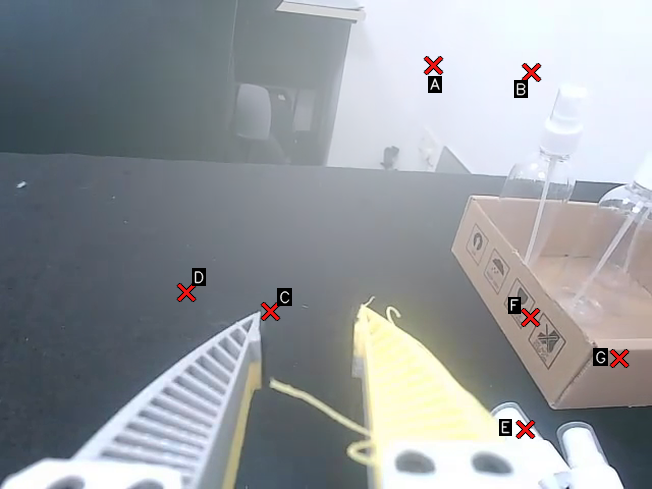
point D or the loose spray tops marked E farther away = Point D.
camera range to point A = 126.6 cm.
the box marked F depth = 26.6 cm.
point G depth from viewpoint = 22.7 cm.
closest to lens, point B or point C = Point C.
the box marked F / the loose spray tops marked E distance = 6.3 cm.
